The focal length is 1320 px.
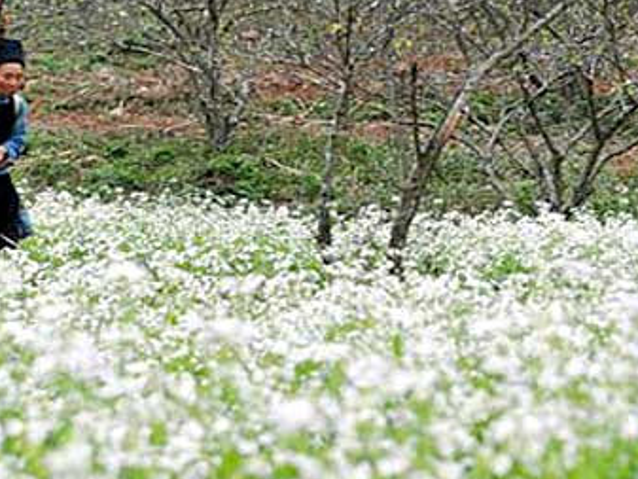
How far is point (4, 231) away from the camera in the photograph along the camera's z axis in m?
10.8

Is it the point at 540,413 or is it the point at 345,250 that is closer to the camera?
the point at 540,413

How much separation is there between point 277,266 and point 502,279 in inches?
76.0

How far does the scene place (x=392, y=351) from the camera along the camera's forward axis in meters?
6.53

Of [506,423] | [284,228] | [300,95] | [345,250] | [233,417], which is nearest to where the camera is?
[506,423]

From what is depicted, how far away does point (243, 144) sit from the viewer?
2013cm

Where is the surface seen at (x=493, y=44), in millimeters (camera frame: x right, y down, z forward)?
(1875, -2099, 14055)

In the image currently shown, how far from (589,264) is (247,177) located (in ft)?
31.5

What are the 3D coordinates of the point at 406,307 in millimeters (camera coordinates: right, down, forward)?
(485, 379, 7322)

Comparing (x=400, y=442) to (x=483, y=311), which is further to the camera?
(x=483, y=311)

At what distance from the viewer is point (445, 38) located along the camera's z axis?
15716mm

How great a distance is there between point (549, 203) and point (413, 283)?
6044mm

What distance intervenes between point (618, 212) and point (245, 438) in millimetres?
11398

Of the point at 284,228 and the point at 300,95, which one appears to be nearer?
the point at 284,228

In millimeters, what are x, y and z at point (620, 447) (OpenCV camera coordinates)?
(1039, 719, 4528)

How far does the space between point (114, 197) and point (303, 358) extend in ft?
41.2

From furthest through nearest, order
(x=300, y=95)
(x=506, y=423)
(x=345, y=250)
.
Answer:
(x=300, y=95), (x=345, y=250), (x=506, y=423)

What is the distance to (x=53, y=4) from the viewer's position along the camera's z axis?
2234 centimetres

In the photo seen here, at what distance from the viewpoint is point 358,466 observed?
4376 millimetres

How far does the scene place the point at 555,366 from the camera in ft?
17.7

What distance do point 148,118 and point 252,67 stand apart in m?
3.00

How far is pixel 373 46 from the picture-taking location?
40.1ft

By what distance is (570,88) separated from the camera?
57.6 feet
